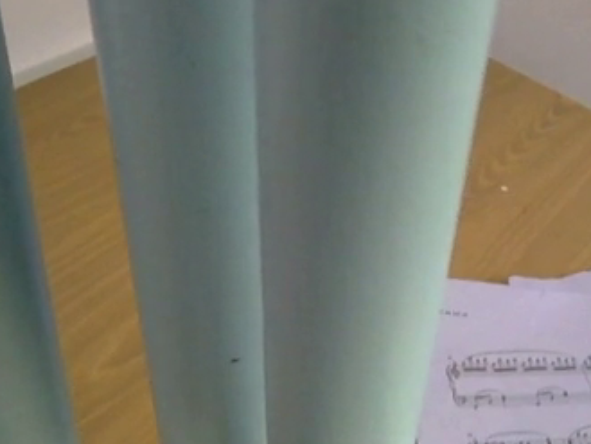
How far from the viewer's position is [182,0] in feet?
0.210

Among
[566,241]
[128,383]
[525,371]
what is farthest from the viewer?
[566,241]

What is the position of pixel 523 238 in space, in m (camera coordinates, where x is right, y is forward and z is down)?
(0.155, 0.472, 0.011)

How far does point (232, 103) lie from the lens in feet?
0.227

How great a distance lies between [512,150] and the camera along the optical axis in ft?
1.786

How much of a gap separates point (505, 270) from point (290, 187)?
417 millimetres

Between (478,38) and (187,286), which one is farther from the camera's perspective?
(187,286)

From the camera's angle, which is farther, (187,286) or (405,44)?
(187,286)

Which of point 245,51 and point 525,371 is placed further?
point 525,371

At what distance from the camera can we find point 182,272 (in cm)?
7.9

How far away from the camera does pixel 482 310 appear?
1.294 ft

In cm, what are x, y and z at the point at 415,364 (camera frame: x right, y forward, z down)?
(1.1, 6.2, 1.3)

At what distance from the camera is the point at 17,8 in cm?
52.6

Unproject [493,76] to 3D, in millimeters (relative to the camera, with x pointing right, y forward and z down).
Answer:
(174, 622, -127)

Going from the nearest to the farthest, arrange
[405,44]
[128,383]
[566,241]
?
[405,44] < [128,383] < [566,241]

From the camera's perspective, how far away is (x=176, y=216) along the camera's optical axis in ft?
0.248

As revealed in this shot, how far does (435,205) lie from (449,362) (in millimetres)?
339

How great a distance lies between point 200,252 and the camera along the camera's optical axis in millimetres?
77

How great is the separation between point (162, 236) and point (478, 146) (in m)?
0.494

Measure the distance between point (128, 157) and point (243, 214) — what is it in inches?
0.52

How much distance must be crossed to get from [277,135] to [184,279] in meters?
0.032

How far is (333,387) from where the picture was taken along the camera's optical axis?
2.39 inches
